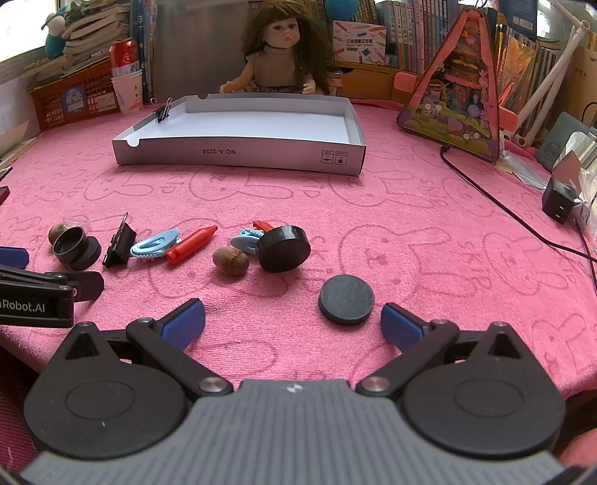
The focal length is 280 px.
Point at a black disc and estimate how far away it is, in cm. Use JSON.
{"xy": [347, 299], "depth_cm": 16.1}
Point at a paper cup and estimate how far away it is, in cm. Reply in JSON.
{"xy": [127, 86], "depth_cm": 46.3}
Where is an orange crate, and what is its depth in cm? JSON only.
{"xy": [84, 95], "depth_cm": 50.6}
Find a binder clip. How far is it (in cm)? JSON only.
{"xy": [119, 251], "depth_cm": 17.4}
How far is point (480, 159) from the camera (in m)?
0.369
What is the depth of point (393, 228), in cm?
22.4
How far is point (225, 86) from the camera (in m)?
0.449
